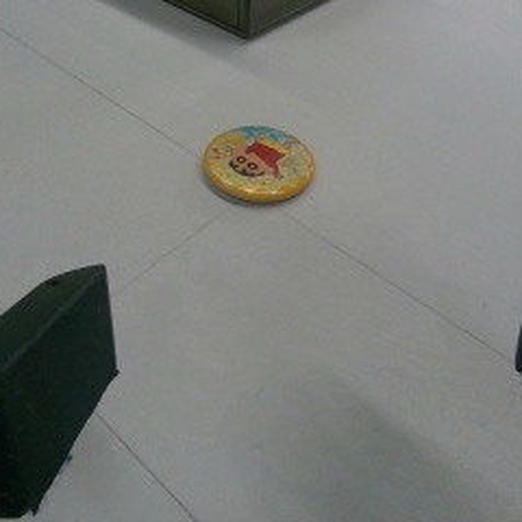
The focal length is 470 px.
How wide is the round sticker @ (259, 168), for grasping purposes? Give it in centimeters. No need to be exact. 4
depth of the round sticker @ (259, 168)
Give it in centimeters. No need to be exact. 18
